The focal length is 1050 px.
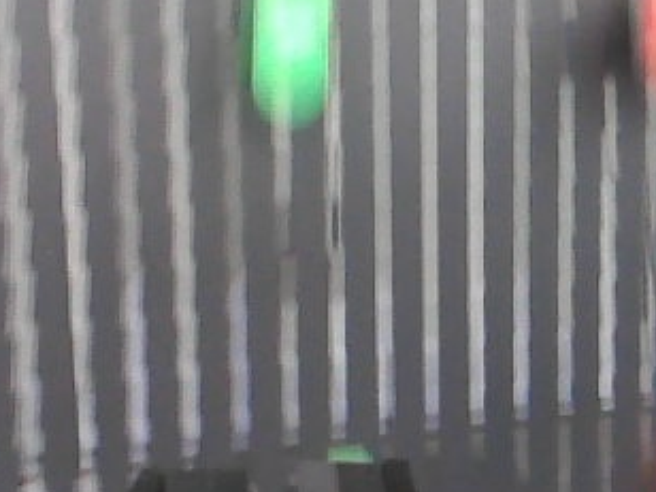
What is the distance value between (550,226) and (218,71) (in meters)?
0.117

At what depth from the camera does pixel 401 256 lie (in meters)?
0.326

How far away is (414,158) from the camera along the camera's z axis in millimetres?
322

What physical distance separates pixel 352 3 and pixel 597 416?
0.158 metres

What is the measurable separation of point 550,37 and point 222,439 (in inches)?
6.25

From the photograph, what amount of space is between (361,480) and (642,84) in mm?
267

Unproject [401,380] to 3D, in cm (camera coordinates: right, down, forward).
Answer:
(2.3, 4.2, 33.1)

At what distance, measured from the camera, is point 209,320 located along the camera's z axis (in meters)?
0.310

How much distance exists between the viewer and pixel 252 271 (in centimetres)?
31.2

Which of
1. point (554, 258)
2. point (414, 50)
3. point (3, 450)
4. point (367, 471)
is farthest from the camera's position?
point (554, 258)

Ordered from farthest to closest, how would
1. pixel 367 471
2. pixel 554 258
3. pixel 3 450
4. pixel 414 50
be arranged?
pixel 554 258, pixel 414 50, pixel 3 450, pixel 367 471

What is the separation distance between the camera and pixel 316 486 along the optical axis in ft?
0.337

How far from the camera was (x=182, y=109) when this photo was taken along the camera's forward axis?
0.983 feet

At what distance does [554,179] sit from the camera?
338mm

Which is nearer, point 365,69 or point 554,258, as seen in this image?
point 365,69

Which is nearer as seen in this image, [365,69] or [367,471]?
[367,471]

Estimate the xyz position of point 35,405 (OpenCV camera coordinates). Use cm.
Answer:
(-8.4, 4.6, 29.8)

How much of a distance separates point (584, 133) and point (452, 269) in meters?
0.060

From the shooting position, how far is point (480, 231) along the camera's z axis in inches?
13.09

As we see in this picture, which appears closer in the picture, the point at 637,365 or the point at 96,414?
the point at 96,414

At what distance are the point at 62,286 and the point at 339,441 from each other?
0.323 feet

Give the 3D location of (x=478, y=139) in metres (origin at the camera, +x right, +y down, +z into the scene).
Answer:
(0.046, -0.033, 0.328)

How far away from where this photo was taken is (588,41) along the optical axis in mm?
335
